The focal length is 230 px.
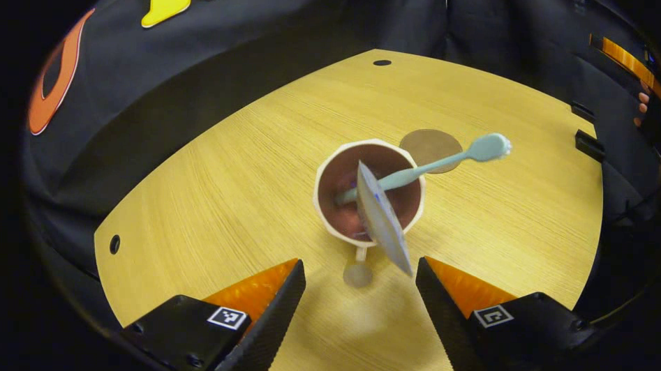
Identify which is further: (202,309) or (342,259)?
(342,259)

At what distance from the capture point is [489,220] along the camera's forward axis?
18.1 centimetres

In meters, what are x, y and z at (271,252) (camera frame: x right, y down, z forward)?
(-0.060, 0.076, 0.210)

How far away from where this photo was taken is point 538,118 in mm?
247

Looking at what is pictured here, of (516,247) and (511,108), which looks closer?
(516,247)

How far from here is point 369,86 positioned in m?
0.397

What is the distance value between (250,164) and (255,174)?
0.028 meters

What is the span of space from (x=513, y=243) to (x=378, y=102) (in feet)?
1.034

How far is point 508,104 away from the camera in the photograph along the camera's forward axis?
286mm

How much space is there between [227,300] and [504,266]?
0.728ft

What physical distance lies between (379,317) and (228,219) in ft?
0.663

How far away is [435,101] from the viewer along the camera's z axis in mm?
325

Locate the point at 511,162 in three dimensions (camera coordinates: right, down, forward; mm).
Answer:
(230, -31, 215)

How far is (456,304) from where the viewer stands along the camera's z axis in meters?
0.080

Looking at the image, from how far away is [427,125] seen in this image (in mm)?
288

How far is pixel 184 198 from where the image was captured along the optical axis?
289 mm

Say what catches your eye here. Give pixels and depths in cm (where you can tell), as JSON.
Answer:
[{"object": "wooden desk", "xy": [225, 184], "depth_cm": 28.8}, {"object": "toothpaste tube", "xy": [383, 222]}, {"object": "round brown coaster", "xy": [431, 144], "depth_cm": 26.3}, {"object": "pale cup", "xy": [330, 208]}]

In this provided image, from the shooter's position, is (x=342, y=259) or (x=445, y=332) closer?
(x=445, y=332)
